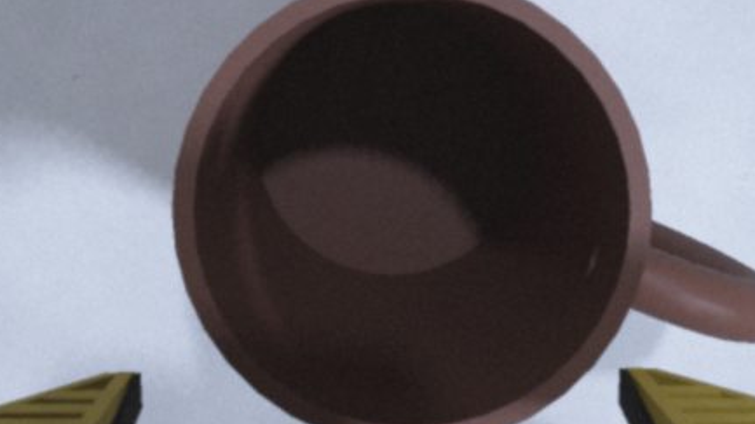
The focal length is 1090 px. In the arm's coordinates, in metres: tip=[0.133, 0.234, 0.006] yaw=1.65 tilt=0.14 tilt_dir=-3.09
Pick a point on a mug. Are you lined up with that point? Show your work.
Mug: at (429, 215)
Where the gripper would land: (372, 250)
Offset right in the image ≈ 0.014 m
Offset up in the image ≈ 0.008 m
Image right, in the arm's axes = (cos(yaw), sin(yaw)) = (cos(1.65), sin(1.65)) = (-0.079, 0.997)
Image up, in the arm's axes = (-sin(yaw), cos(yaw)) = (-0.997, -0.079)
Move = offset right × image right + offset up × image up = 0.014 × (-0.079, 0.997) + 0.008 × (-0.997, -0.079) = (-0.009, 0.013) m
New position = tip + move = (0.133, 0.234) + (-0.009, 0.013) = (0.124, 0.247) m
Length of the move = √((-0.009)² + 0.013²) = 0.016 m
Lined up (within 0.02 m)? 0.016 < 0.02, so yes
